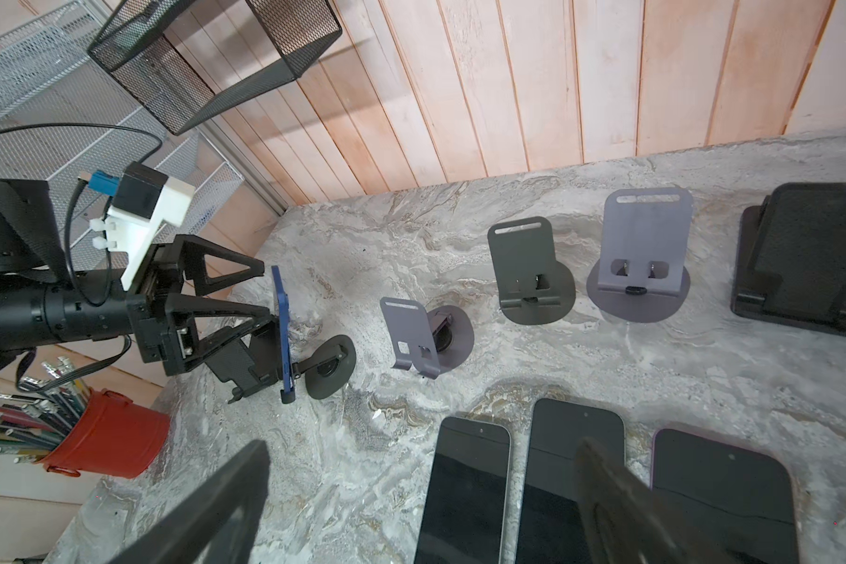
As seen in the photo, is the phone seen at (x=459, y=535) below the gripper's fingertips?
Yes.
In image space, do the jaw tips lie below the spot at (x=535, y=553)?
No.
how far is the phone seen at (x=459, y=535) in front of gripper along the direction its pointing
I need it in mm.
86 millimeters.
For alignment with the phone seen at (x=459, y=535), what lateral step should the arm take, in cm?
Right by 2.9 centimeters.
